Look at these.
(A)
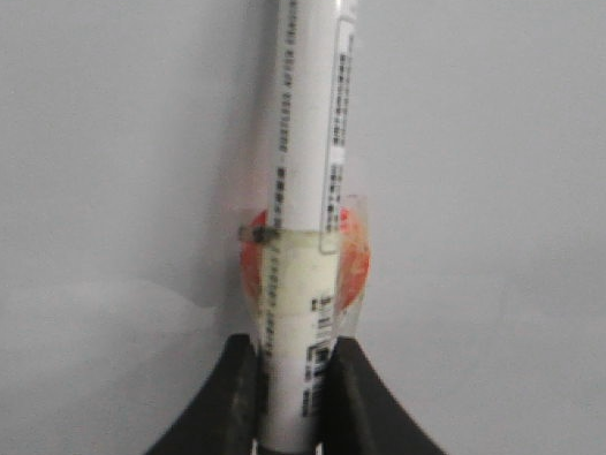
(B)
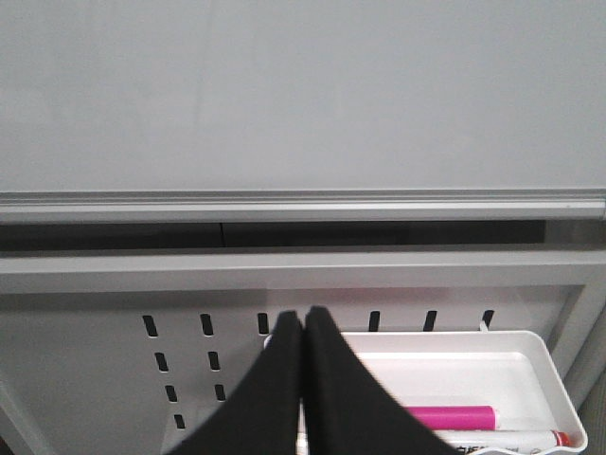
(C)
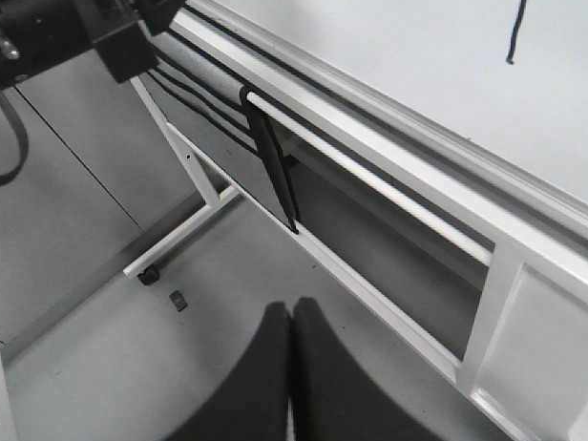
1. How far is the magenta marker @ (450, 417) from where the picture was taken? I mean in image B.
Around 31.0 cm.
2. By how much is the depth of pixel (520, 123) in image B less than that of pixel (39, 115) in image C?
58.2 cm.
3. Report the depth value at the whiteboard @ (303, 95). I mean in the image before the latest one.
Around 25.4 cm.
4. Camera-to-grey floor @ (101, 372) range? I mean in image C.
Around 117.3 cm.
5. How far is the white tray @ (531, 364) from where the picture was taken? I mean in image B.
Around 35.4 cm.
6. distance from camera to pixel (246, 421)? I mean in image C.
Around 6.7 cm.
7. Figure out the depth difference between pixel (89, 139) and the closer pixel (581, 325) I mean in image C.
Around 63.6 cm.
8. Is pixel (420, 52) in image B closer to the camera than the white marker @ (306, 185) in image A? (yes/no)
No.
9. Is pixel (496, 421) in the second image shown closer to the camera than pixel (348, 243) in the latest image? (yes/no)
Yes.
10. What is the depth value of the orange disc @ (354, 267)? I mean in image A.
Around 12.6 cm.
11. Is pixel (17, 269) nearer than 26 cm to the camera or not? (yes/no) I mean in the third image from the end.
Yes.
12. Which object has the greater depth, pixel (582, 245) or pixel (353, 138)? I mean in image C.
Pixel (353, 138).
